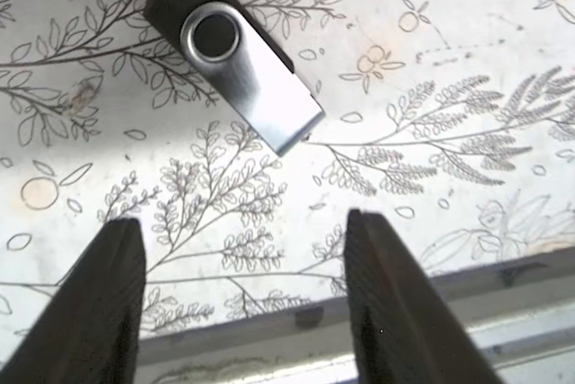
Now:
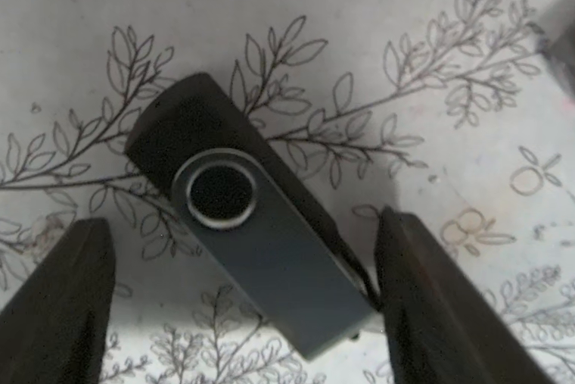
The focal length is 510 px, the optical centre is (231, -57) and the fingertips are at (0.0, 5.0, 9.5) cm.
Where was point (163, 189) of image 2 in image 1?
[172, 41]
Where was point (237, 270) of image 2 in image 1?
[227, 95]
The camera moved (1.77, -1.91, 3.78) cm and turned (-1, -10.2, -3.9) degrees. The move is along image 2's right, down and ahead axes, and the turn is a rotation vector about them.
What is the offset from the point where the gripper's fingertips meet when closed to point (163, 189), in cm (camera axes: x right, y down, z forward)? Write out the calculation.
In image 1: (172, 41)
Lens distortion: small
Without the rotation = (172, 41) rotated by (1, 10.2, 3.9) degrees = (257, 30)
Shift in y = 30 - 189 = -159 px
Pixels from centre = 30 - (-57) = 87 px
Depth = (focal length * move down - pixels from centre * move ahead) / shift = (510 * (-1.91) - 87 * 3.78) / (-159) = (-974.1 - 328.86) / (-159) = -1302.96 / (-159) = 8.2 cm
Right of the camera: about -1.1 cm
Down from the camera: about 3.7 cm
From the fingertips = (right, down, depth) - fingertips = (-1.1, 3.7, 8.2) - (0.0, 5.0, 9.5) = (-1.1, -1.3, -1.3) cm
Between the fingers? no
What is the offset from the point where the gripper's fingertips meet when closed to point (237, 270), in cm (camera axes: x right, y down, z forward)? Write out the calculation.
In image 1: (227, 95)
Lens distortion: small
Without the rotation = (227, 95) rotated by (1, 10.2, 3.9) degrees = (308, 90)
Shift in y = 90 - 270 = -180 px
Pixels from centre = 90 - (-57) = 147 px
Depth = (focal length * move down - pixels from centre * move ahead) / shift = (510 * (-1.91) - 147 * 3.78) / (-180) = (-974.1 - 555.66) / (-180) = -1529.76 / (-180) = 8.5 cm
Right of the camera: about 0.1 cm
Down from the camera: about 5.1 cm
From the fingertips = (right, down, depth) - fingertips = (0.1, 5.1, 8.5) - (0.0, 5.0, 9.5) = (0.1, 0.1, -1.0) cm
Between the fingers? yes
